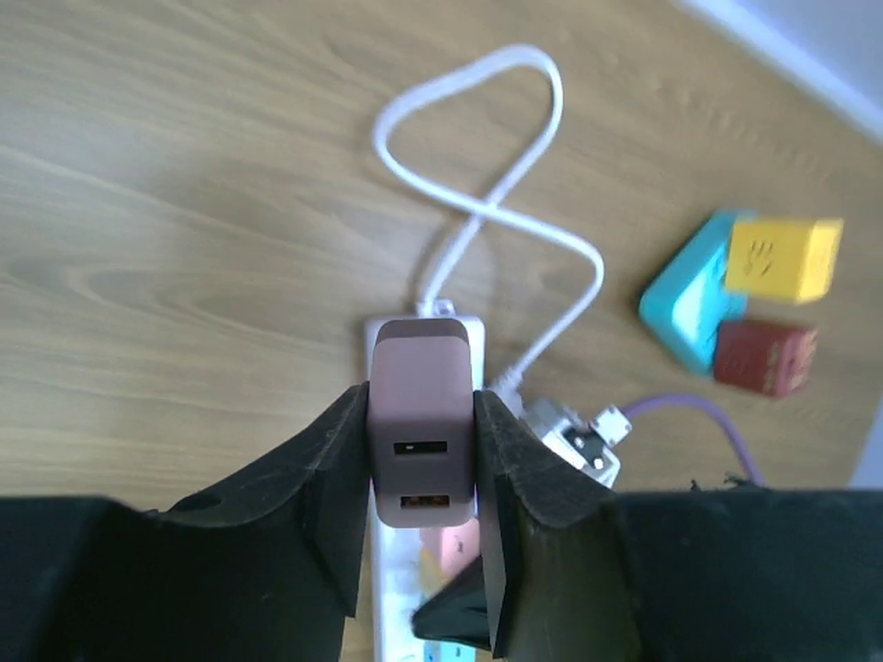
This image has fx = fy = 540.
Prompt: Report x, y, z in cm for the yellow plug, relative to the camera, with axes x right, y down, z forward.
Response: (26.4, -6.3, 41.8)

Prompt: With the camera at the origin and axes x right, y down, z forward, what are the coordinates of the power strip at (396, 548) in cm?
Response: (-3.5, 15.2, 39.0)

